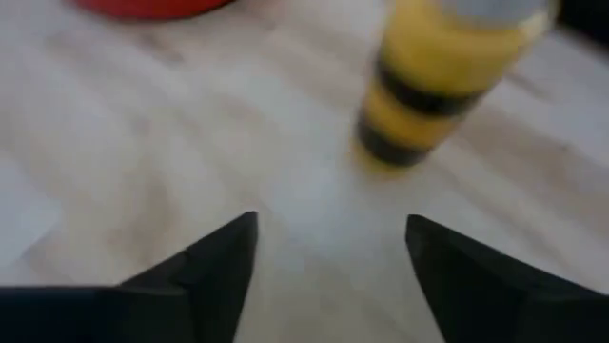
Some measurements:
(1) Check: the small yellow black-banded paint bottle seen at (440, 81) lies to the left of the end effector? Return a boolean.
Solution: false
